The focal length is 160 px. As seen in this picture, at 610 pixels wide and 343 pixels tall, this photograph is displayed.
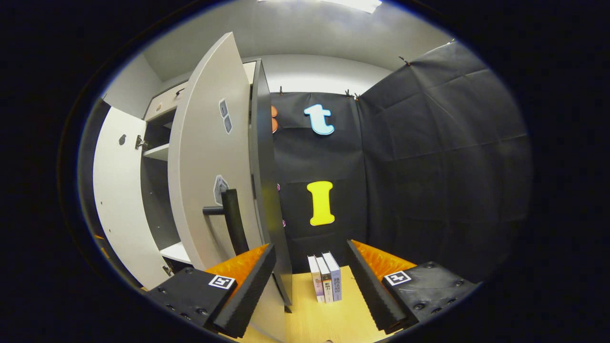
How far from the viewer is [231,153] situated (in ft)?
0.757

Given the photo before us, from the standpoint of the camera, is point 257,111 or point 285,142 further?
point 285,142

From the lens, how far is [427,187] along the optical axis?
58.2 cm

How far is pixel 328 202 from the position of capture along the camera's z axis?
935 millimetres

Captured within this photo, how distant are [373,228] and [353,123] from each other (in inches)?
34.67

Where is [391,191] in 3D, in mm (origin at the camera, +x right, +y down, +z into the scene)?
(526, 111, 824)

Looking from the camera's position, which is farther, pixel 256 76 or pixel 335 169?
pixel 335 169

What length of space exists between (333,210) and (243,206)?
0.765 metres

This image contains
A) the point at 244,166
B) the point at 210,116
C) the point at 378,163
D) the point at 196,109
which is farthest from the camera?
the point at 378,163

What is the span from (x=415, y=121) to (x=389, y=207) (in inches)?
23.83

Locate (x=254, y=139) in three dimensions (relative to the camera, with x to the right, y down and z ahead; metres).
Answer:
(-0.120, -0.095, 0.335)

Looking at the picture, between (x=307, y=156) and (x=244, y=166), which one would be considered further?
(x=307, y=156)

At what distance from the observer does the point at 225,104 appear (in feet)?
0.655

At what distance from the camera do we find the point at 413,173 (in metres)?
0.667

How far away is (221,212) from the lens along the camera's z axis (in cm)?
13.3

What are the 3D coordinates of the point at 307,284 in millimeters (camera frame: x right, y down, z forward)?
(11, 704, 653)

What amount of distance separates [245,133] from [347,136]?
844mm

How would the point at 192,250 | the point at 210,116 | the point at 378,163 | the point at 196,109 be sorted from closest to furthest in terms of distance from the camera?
the point at 192,250
the point at 196,109
the point at 210,116
the point at 378,163

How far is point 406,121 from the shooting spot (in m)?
0.672

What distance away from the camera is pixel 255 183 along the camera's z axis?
332 millimetres

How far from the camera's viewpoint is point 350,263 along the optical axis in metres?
0.115

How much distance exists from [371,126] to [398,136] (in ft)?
0.853

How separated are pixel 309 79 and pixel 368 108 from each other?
23.07 inches
